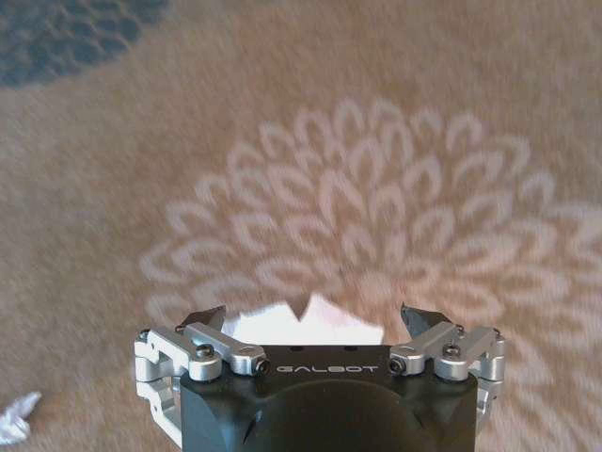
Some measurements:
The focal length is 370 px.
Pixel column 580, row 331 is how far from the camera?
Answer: It's about 31.2 cm away.
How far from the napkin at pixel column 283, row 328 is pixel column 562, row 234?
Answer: Estimated: 27.6 cm.
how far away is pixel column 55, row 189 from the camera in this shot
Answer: Somewhere near 40.9 cm.
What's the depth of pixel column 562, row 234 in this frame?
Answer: 34.5 cm or so.
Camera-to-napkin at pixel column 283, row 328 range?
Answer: Roughly 32.7 cm.
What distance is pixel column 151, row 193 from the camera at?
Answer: Roughly 39.7 cm from the viewpoint.
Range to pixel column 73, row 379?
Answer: It's about 32.8 cm away.
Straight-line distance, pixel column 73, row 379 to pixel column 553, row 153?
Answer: ~51.7 cm
